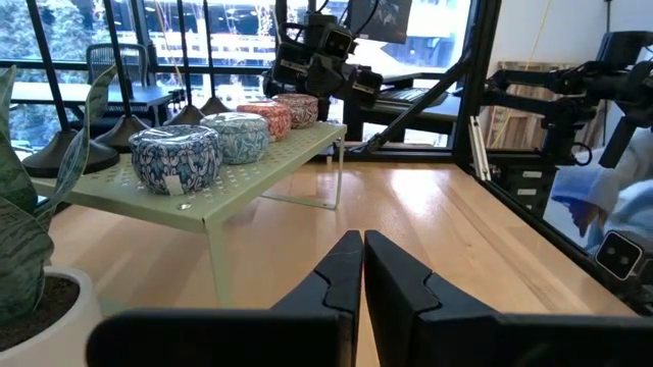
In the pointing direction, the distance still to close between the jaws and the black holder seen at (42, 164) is 153 mm.
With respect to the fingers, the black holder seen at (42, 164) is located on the left.
